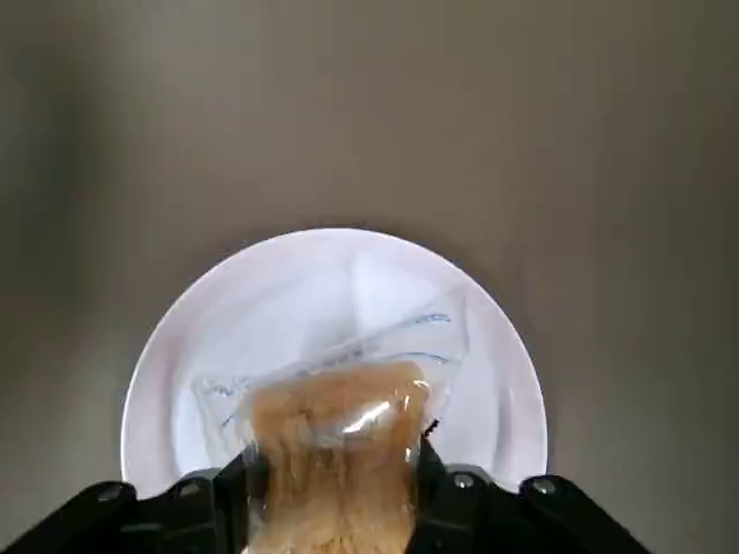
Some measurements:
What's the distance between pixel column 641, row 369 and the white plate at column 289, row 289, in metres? 0.177 m
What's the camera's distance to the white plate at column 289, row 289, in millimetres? 213 mm
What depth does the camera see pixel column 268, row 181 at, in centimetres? 22.3 cm
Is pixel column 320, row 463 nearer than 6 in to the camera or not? Yes
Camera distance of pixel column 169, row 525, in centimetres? 9.5 cm
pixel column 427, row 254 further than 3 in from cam Yes
